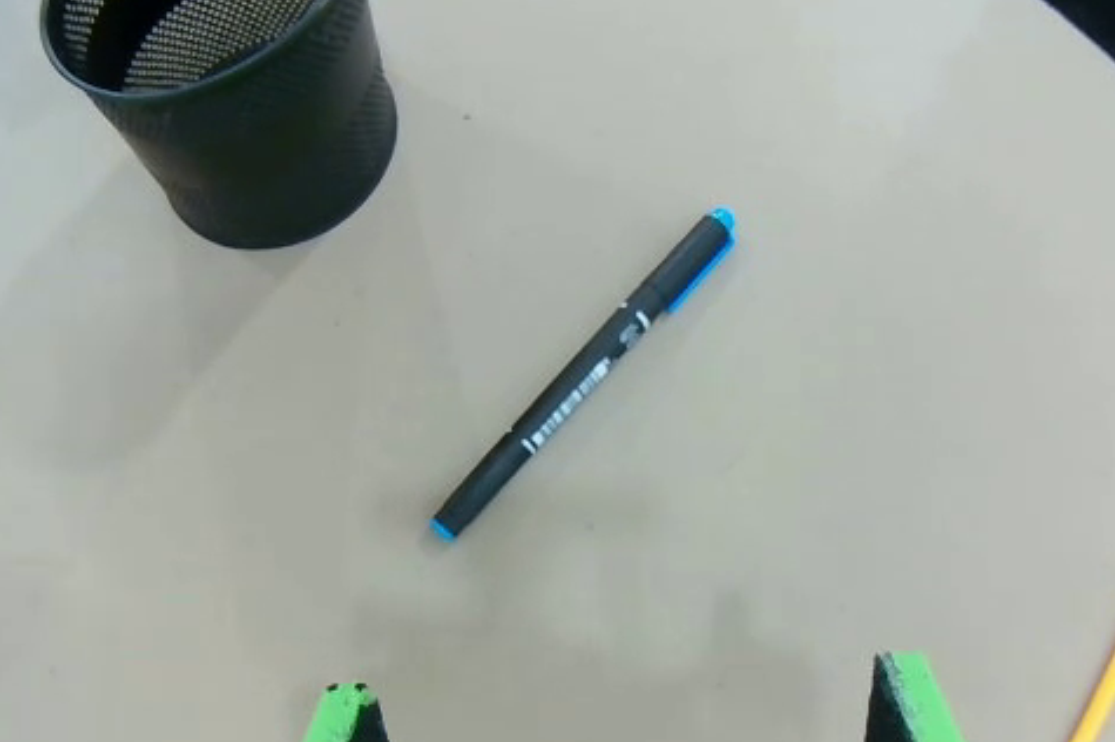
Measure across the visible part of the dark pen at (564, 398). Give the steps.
True size ≈ 13.1 cm
Edge pixels: (438, 534), (732, 217)
Apparent size = √((732 - 438)² + (534 - 217)²) = 432 px
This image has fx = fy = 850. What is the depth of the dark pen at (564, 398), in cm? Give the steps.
Depth = focal length · true size / apparent size = 850 · 13.1 / 432 = 25.8 cm
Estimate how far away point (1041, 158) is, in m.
0.28
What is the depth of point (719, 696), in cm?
25.0
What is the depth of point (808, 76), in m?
0.27
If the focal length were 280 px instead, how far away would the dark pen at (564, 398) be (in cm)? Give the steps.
Depth = focal length · true size / apparent size = 280 · 13.1 / 432 = 8.5 cm
